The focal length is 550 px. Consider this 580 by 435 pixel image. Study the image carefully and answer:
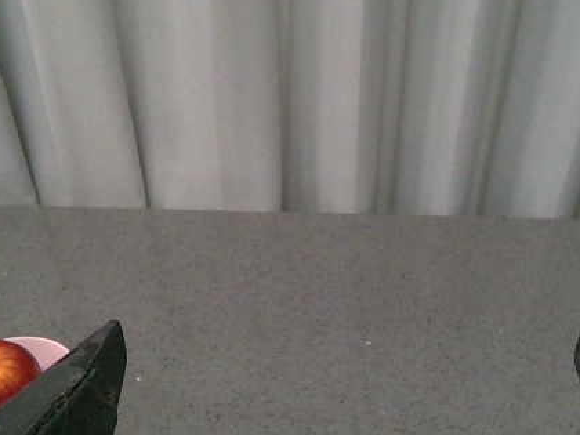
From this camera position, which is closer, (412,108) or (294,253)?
(294,253)

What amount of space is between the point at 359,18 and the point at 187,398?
0.412 meters

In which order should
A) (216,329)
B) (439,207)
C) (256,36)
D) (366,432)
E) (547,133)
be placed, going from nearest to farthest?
(366,432) → (216,329) → (256,36) → (547,133) → (439,207)

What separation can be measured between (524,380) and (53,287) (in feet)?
1.517

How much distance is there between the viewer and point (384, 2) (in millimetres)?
590

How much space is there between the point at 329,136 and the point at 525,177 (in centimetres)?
25.7

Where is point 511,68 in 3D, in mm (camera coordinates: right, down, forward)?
(262, -176, 643)

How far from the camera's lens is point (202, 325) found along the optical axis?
52.3 cm

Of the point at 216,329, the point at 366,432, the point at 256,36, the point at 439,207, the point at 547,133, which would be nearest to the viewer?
the point at 366,432

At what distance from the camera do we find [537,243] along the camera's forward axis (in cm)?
63.5

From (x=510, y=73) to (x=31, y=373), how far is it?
23.04 inches

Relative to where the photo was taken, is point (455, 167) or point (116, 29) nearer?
point (116, 29)

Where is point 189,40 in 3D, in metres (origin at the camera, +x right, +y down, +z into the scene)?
(-0.109, -0.193, 0.597)

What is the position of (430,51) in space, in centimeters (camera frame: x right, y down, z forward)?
(16.0, -18.9, 62.1)

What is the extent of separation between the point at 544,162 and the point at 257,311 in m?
0.403

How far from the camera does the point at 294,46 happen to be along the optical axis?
0.622m

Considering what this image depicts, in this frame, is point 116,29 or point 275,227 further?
point 275,227

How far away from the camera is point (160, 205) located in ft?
2.389

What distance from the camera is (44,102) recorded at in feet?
2.052

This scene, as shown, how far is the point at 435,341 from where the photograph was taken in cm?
49.9

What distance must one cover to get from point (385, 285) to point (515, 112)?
28.0cm

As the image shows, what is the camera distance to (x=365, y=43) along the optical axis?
0.597 metres

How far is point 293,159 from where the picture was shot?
2.291ft
